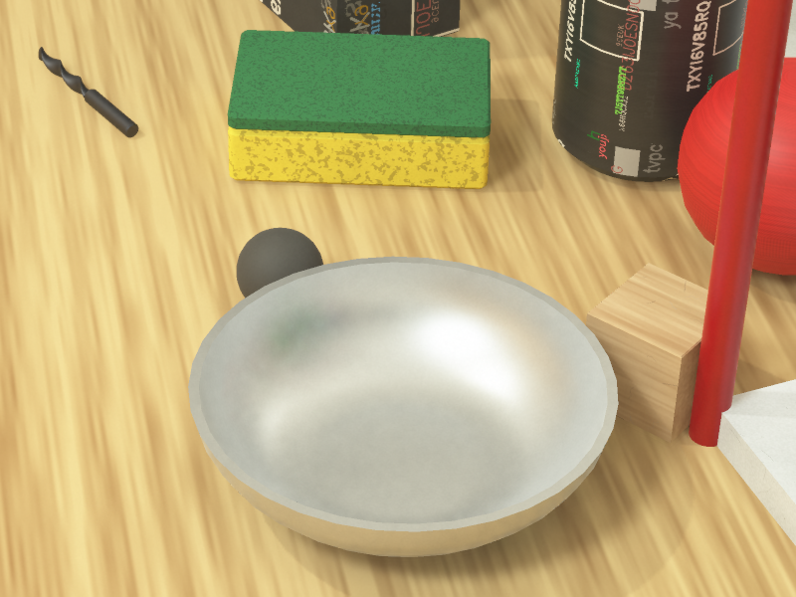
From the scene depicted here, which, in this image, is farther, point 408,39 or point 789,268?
point 408,39

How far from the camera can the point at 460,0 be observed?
833 millimetres

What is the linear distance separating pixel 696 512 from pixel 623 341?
5.5cm

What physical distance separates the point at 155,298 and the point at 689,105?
191mm

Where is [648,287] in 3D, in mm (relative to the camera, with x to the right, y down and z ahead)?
(75, -3, 660)

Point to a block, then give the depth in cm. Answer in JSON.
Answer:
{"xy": [653, 347], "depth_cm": 63.9}

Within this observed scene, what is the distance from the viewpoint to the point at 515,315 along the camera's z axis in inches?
26.07

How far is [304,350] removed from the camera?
0.663 metres

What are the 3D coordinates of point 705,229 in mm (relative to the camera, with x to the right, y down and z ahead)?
(99, -22, 706)

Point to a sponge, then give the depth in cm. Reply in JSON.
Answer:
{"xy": [360, 109], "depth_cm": 74.5}

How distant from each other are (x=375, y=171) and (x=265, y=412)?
0.441 feet

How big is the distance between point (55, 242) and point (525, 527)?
0.201 m

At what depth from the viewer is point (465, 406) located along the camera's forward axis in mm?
659

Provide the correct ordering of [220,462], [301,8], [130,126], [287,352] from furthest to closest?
[301,8], [130,126], [287,352], [220,462]

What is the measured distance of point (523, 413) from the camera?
651 millimetres

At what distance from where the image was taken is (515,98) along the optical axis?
2.642 feet

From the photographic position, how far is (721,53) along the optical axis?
2.410ft

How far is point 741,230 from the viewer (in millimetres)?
605

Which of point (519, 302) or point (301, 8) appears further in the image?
point (301, 8)
